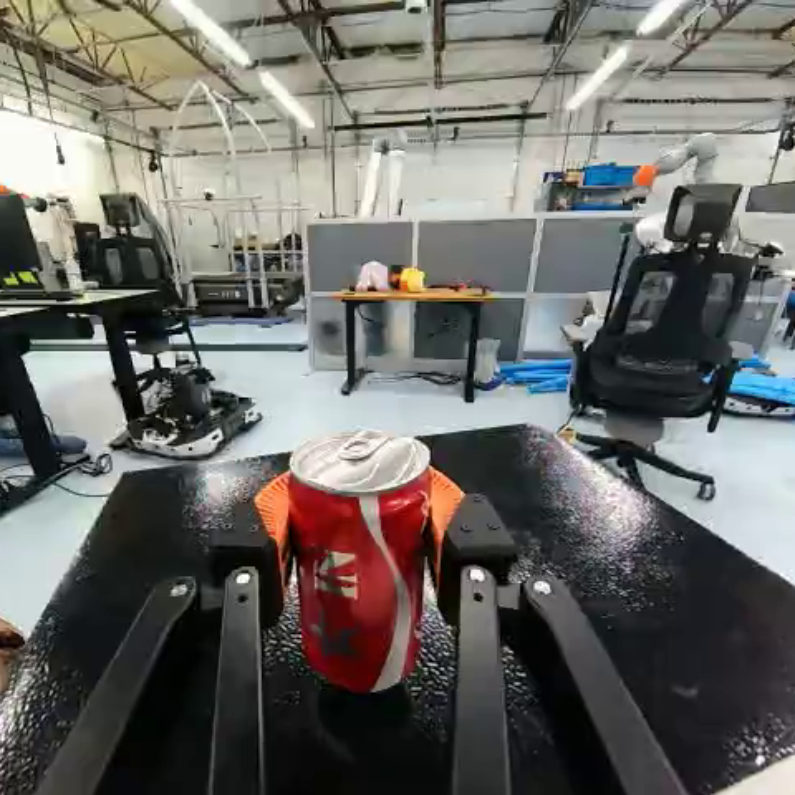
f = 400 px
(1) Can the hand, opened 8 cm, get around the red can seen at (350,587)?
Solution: yes
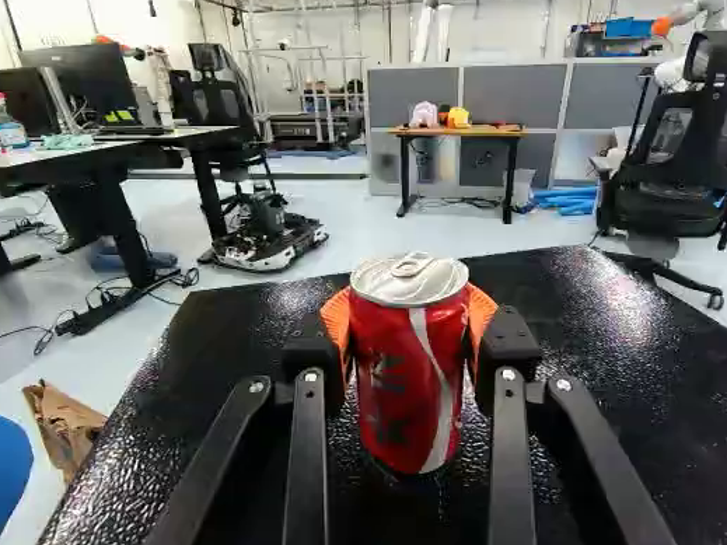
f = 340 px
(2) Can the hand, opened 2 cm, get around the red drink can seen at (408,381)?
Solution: no
